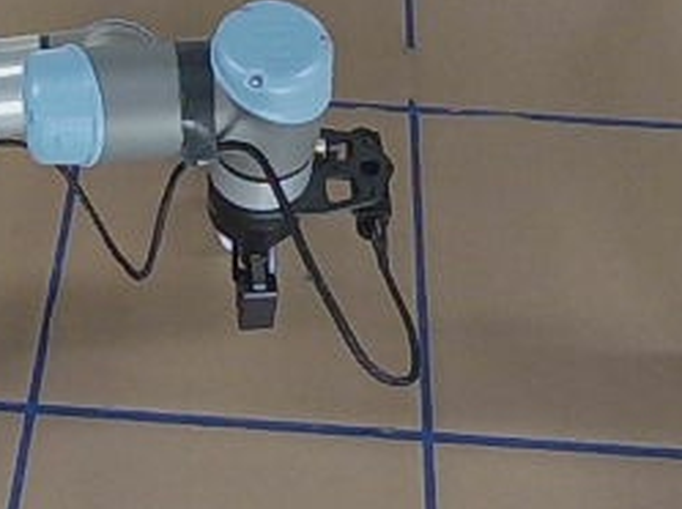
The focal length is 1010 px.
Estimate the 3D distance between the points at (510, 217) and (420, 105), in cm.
18.1
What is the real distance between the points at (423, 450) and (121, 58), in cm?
58.2
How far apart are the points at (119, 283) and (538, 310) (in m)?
0.454
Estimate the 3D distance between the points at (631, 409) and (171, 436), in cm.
46.7
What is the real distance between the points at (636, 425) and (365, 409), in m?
0.272
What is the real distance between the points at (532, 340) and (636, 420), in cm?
12.4
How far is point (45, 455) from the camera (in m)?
0.998
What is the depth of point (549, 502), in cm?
97.2
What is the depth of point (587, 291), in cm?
110.1
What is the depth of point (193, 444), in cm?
100.3
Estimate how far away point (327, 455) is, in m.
1.000
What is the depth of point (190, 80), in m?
0.622
